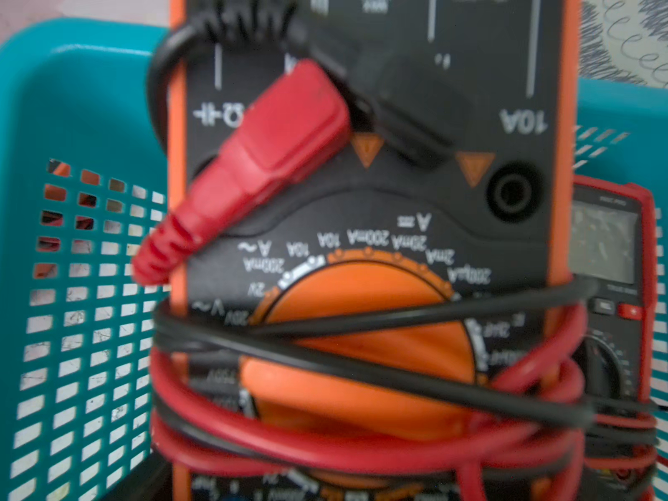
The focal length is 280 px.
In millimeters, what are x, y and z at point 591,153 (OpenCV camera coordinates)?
(161, -57, 163)

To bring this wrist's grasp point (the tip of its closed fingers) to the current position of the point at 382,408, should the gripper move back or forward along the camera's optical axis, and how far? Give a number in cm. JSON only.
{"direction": "back", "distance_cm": 4.5}

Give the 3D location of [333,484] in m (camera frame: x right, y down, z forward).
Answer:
(0.000, 0.043, 0.056)

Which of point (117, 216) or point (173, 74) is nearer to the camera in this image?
point (173, 74)

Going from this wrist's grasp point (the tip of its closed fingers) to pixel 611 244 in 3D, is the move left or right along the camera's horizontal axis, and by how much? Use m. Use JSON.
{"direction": "right", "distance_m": 0.144}

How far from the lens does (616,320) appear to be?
0.443ft

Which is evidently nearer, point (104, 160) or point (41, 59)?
point (41, 59)

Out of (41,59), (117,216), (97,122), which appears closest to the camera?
(41,59)

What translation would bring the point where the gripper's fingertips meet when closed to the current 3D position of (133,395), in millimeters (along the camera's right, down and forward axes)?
(-123, 30, 77)

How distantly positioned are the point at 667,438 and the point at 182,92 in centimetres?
27.6

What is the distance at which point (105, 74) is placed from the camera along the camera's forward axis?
130 millimetres

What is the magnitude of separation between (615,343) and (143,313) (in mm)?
264

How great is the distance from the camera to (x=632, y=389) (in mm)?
130

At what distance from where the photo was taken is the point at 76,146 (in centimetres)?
13.8

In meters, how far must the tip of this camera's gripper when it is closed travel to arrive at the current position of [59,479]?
0.147

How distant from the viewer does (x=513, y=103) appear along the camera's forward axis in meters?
0.049

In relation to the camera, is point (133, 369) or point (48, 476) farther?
point (133, 369)

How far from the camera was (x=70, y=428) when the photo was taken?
14.3 centimetres

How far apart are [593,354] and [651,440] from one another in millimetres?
40

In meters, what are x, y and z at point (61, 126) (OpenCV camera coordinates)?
(-0.119, -0.051, 0.130)

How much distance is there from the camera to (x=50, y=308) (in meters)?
0.135

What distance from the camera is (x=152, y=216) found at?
18.4cm

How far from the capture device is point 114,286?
0.165 metres

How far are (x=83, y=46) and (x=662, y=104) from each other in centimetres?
27.2

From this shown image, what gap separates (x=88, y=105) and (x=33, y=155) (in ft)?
0.102

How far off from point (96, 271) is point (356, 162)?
0.164m

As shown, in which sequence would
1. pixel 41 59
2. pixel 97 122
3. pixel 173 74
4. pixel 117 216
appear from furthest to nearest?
pixel 117 216
pixel 97 122
pixel 41 59
pixel 173 74
